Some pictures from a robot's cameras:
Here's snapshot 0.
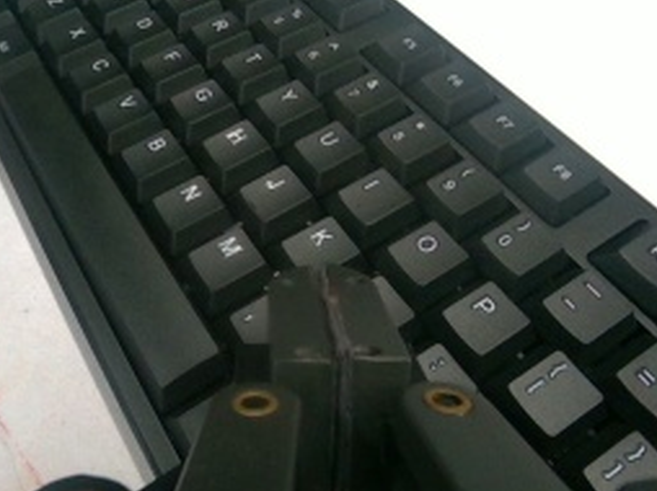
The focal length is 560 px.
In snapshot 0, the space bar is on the left.
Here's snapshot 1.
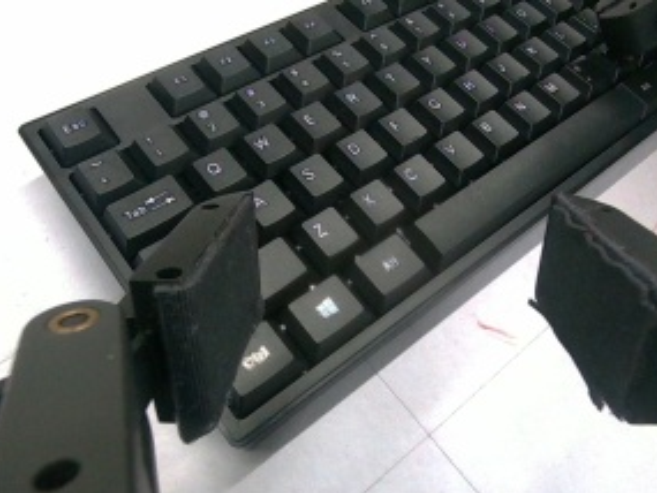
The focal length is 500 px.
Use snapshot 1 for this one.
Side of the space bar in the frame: right.
